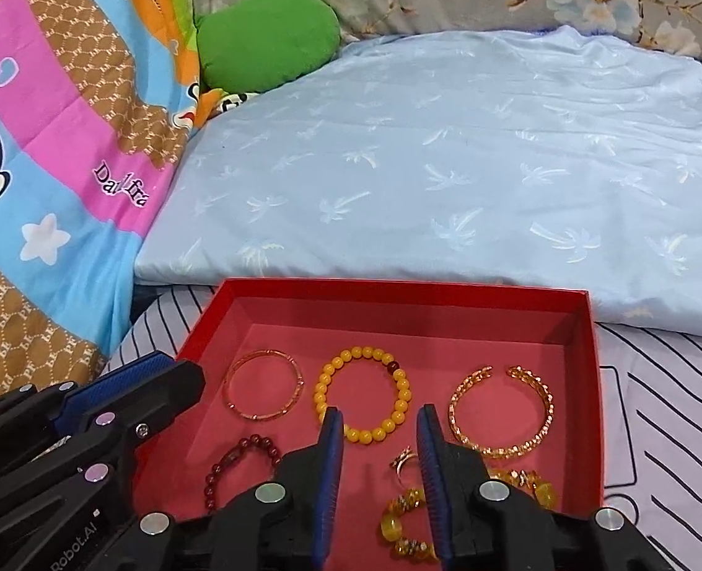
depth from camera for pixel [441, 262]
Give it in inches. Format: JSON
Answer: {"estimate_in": 9.6}
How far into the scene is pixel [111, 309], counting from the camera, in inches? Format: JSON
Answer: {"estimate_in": 13.7}
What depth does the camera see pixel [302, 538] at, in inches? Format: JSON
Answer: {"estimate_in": 2.5}
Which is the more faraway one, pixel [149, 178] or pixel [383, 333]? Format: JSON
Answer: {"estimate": "pixel [149, 178]"}
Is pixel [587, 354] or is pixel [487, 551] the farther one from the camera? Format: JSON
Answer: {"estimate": "pixel [587, 354]"}
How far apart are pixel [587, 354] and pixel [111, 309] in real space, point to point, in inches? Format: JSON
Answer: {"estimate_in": 16.3}
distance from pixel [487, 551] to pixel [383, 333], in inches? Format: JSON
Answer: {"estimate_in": 7.7}
